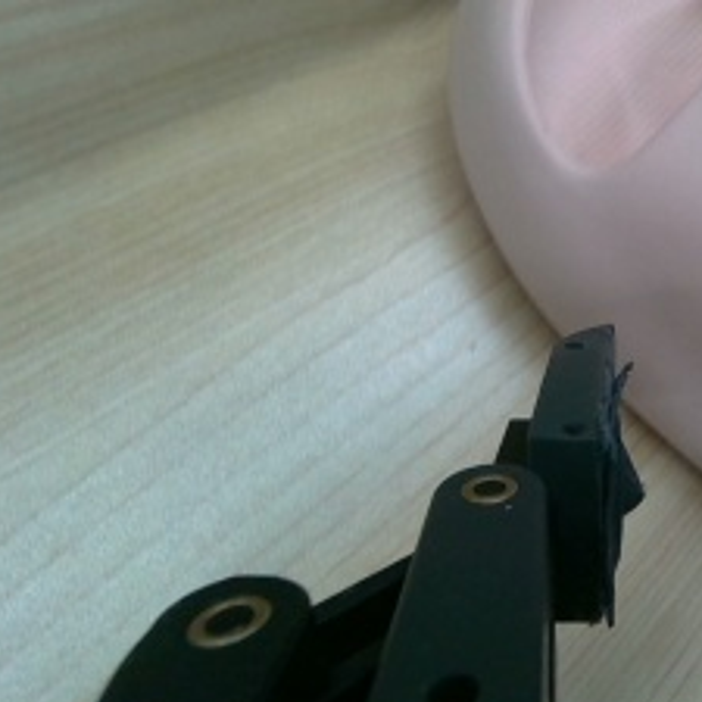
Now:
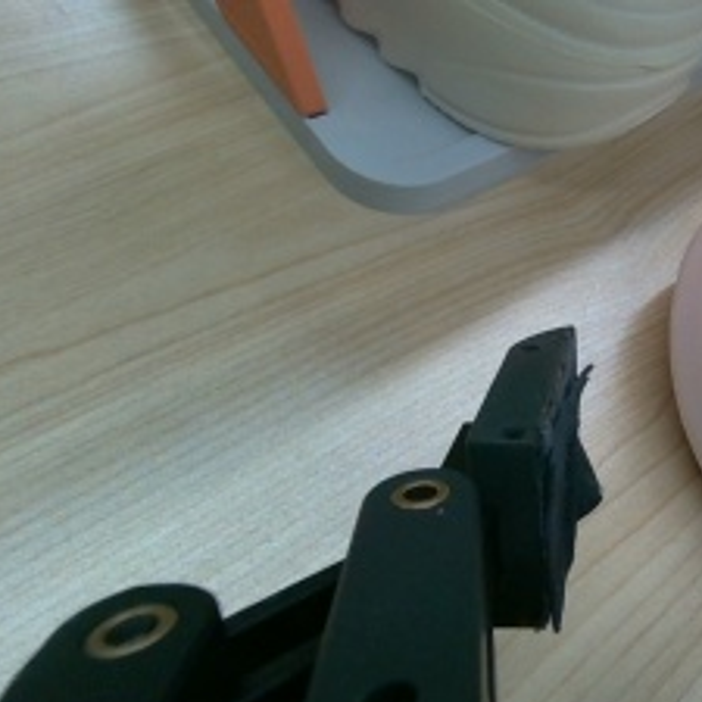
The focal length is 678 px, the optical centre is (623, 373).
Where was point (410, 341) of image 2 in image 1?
[133, 124]
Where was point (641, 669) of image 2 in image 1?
[424, 483]
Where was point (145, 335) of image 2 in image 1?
out of view
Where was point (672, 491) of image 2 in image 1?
[471, 294]
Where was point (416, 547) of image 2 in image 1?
on the gripper
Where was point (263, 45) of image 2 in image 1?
out of view
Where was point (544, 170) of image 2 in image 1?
out of view
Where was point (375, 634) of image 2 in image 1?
on the gripper
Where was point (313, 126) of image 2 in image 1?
out of view
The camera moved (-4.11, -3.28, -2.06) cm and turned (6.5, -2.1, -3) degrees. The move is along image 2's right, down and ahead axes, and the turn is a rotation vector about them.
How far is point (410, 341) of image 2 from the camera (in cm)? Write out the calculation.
Same point in image 1: (133, 124)
Lens distortion: small
Corrected for the turn = (133, 124) rotated by (-6.5, 2.1, 3) degrees = (197, 190)
Parallax in x = 197 − 410 = -213 px
Pixels from centre = 197 − 623 = -426 px
Depth = (focal length × move right − pixels from centre × move ahead) ÷ parallax = (678 × (-4.11) − (-426) × (-2.06)) ÷ (-213) = (-2786.58 − 877.56) ÷ (-213) = -3664.14 ÷ (-213) = 17.2 cm
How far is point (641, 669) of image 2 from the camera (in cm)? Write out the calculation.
Same point in image 1: (424, 483)
Lens distortion: small
Corrected for the turn = (424, 483) rotated by (-6.5, 2.1, 3) degrees = (439, 552)
Parallax in x = 439 − 641 = -202 px
Pixels from centre = 439 − 623 = -184 px
Depth = (focal length × move right − pixels from centre × move ahead) ÷ parallax = (678 × (-4.11) − (-184) × (-2.06)) ÷ (-202) = (-2786.58 − 379.04) ÷ (-202) = -3165.62 ÷ (-202) = 15.7 cm
